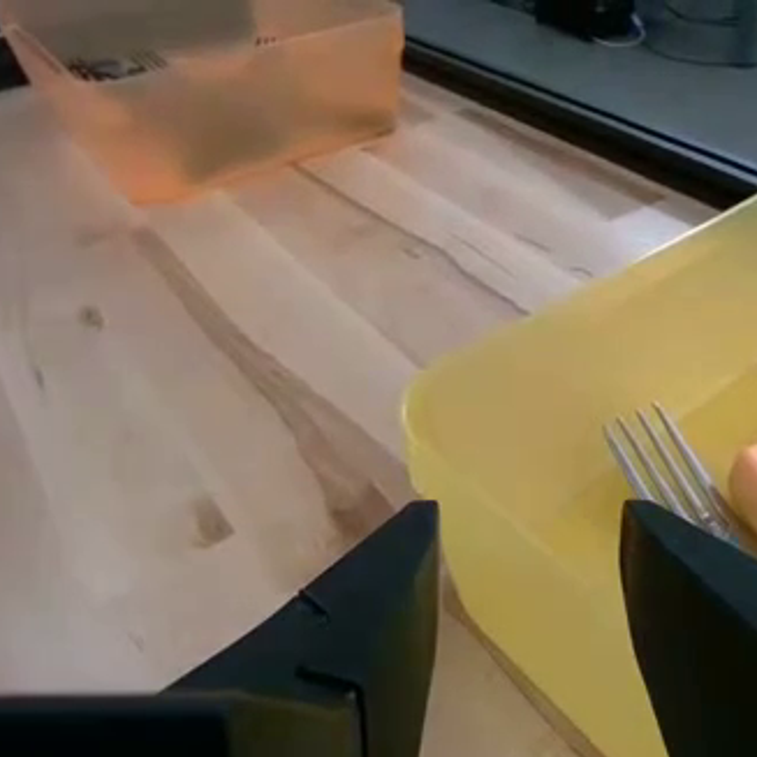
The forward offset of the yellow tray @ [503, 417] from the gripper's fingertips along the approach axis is 3.5 inches.
